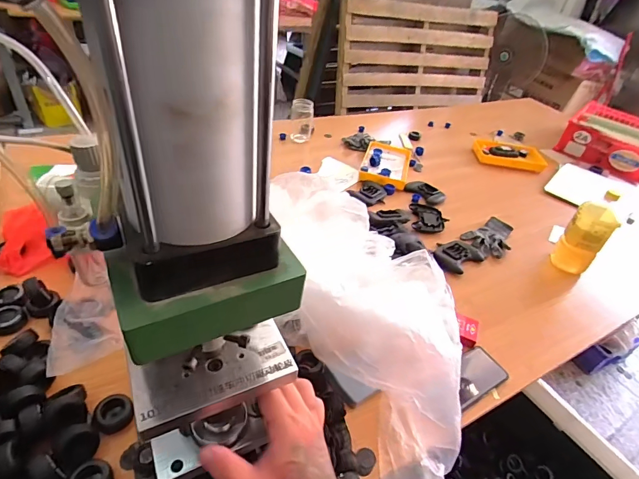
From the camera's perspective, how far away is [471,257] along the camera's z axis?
3.092 feet

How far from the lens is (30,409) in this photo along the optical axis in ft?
1.661

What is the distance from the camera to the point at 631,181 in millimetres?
1477

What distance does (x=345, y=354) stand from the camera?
515mm

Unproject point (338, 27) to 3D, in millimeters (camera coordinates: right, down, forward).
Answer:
(115, -1246, 2230)

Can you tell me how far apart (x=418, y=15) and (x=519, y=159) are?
1246 millimetres

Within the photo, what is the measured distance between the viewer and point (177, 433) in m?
0.405

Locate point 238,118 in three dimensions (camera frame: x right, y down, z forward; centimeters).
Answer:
(-4.3, -6.4, 20.3)

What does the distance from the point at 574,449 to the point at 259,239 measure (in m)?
1.144

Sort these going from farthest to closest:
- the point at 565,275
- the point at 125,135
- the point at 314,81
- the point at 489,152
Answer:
1. the point at 314,81
2. the point at 489,152
3. the point at 565,275
4. the point at 125,135

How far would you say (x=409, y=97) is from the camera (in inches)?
102.42

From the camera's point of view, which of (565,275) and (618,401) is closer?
(565,275)

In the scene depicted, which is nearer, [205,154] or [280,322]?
[205,154]

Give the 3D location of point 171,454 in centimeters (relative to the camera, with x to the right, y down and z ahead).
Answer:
(-15.1, 21.9, 39.0)

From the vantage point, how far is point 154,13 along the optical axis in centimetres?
15.9

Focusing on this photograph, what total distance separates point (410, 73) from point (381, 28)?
1.177 ft

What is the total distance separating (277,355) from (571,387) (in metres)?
1.635

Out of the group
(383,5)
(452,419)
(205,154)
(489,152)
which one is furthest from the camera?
(383,5)

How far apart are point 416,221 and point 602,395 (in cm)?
119.9

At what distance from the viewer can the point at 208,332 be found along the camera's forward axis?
0.829 ft

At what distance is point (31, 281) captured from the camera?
2.148 ft

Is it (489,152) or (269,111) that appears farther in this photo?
(489,152)

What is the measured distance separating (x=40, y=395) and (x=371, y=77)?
2.343 metres
